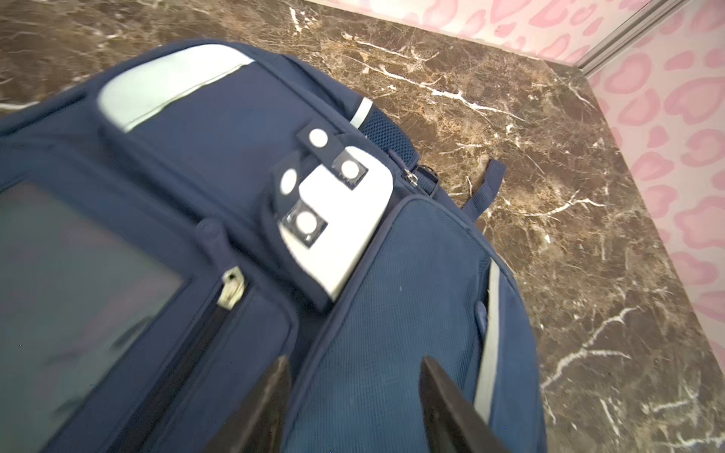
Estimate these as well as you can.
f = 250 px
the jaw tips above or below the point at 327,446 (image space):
above
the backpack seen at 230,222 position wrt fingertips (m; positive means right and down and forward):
-0.074, -0.022, 0.073
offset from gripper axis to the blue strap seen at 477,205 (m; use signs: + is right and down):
0.161, 0.040
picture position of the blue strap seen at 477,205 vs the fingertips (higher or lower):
higher
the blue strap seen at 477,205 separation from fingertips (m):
0.297
